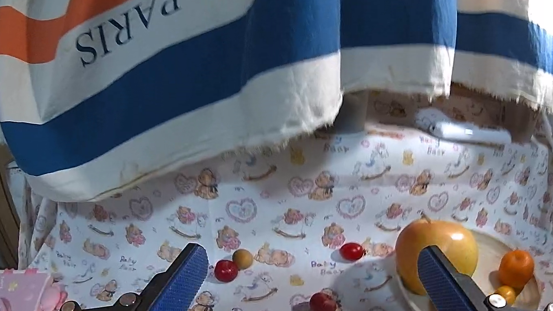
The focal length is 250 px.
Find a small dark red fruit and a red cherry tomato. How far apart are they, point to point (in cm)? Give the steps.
Small dark red fruit: pixel (322, 303), depth ≈ 21.2 cm
Red cherry tomato: pixel (351, 251), depth ≈ 29.2 cm
Offset across the image ≈ 4.7 cm
Depth offset = 29.2 − 21.2 = 8.0 cm
Total distance = √(offset across the image² + depth offset²) = √(4.7² + 8.0²) = 9.3 cm
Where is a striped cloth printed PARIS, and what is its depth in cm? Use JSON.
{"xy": [154, 38], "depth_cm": 16.8}
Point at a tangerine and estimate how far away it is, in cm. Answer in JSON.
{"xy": [514, 272], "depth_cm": 20.4}
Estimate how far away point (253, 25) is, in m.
0.15
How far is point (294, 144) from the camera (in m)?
0.27
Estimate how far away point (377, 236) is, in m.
0.32
